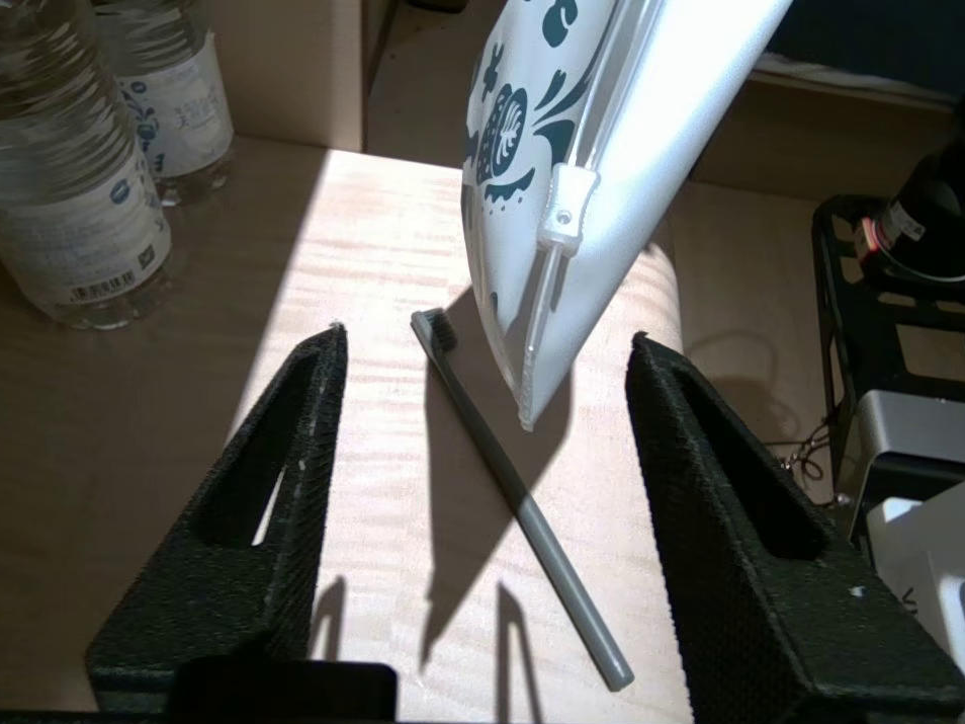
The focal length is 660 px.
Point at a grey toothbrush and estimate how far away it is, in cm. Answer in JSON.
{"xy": [430, 322], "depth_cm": 30.9}
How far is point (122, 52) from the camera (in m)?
0.27
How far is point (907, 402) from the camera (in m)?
0.46
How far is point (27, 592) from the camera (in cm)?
23.7
